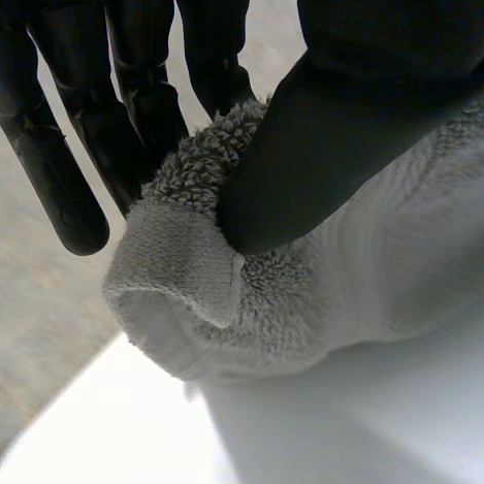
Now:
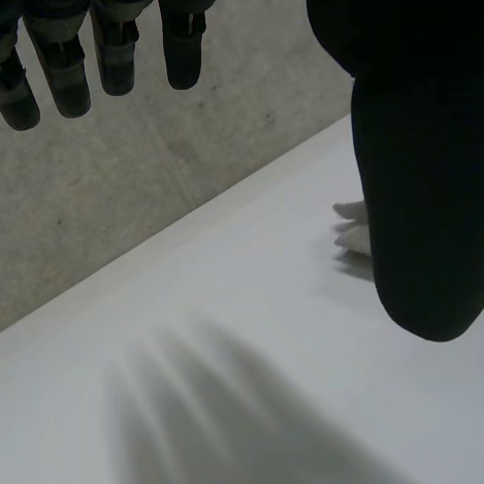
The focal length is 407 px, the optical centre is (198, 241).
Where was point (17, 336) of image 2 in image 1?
[103, 371]
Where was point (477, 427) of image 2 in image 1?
out of view
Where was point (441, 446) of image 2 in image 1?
out of view
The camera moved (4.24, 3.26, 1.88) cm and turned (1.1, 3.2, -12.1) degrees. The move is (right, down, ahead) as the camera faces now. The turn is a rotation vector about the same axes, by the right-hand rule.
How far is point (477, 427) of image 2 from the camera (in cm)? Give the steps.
Match in image 1: out of view, so can't triangulate
Depth by eye: about 15.8 cm
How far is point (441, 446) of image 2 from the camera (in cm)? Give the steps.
Match in image 1: out of view, so can't triangulate
Depth by eye: about 15.6 cm
